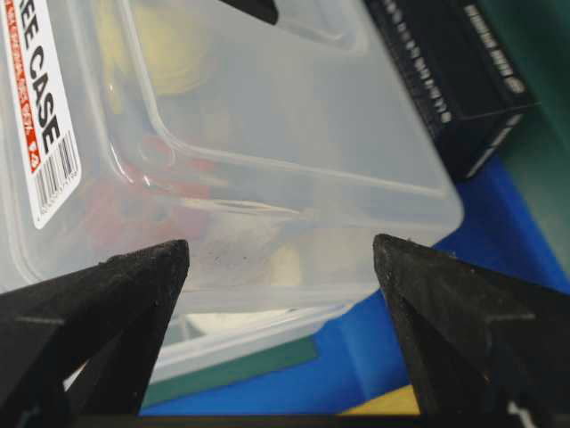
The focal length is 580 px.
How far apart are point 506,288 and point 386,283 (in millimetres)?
49

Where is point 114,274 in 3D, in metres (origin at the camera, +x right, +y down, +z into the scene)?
(-0.033, 0.010, 0.113)

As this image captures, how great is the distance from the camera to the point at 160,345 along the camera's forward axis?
134 mm

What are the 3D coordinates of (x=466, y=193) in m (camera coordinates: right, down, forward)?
(0.124, -0.020, 0.390)

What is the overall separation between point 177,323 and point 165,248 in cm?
22.8

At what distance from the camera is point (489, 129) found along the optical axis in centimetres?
32.7

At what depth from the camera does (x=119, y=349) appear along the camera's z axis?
12.3 centimetres

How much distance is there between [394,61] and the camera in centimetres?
35.1

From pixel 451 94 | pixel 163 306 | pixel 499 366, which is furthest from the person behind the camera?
pixel 451 94

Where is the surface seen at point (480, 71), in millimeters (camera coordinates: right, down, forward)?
(110, -83, 320)

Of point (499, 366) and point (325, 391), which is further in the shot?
point (325, 391)

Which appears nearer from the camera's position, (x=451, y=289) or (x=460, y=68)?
(x=451, y=289)

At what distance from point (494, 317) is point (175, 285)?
8.0 centimetres

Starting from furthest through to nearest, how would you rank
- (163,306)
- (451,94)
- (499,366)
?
(451,94), (163,306), (499,366)

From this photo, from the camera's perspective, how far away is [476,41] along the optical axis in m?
0.327

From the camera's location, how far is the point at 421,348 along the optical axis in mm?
125

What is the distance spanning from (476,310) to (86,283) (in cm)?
6.9

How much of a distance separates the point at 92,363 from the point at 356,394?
25.7 centimetres

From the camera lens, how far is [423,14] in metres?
0.336

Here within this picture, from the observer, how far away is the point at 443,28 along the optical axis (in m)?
0.331

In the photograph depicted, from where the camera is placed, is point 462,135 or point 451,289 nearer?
point 451,289

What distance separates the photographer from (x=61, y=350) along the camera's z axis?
0.279 ft
